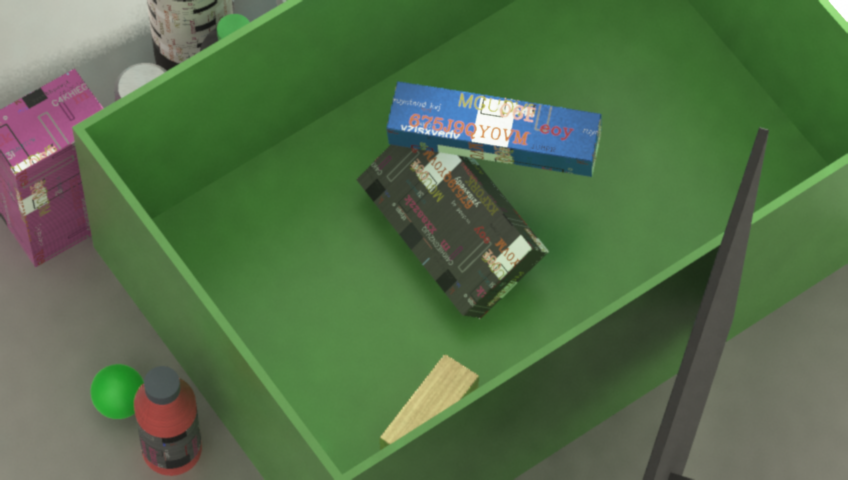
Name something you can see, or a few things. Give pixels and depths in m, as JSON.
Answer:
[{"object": "bottle", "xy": [167, 422], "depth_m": 2.876}]

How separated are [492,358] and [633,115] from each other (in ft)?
0.916

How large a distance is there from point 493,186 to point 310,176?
0.585ft

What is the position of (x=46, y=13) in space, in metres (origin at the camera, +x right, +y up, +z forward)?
(-0.352, 0.211, 3.180)

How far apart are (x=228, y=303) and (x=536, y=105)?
32.6 cm

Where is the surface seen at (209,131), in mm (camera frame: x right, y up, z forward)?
(-189, 96, 3013)

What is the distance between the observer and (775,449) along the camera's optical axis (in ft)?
9.770

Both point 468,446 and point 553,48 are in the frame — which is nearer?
point 468,446

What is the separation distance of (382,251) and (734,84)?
0.367 m

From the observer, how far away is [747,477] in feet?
9.730

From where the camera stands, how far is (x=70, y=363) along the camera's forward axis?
3014mm

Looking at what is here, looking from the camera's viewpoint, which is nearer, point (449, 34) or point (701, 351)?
point (701, 351)

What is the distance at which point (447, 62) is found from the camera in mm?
3153

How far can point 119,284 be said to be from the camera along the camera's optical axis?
3.050m

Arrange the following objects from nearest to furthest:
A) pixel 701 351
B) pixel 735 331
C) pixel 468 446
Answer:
pixel 701 351 → pixel 468 446 → pixel 735 331

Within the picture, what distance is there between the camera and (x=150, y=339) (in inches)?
119.11

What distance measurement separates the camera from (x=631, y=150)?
311.1 cm

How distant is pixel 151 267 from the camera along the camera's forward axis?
289.8 centimetres
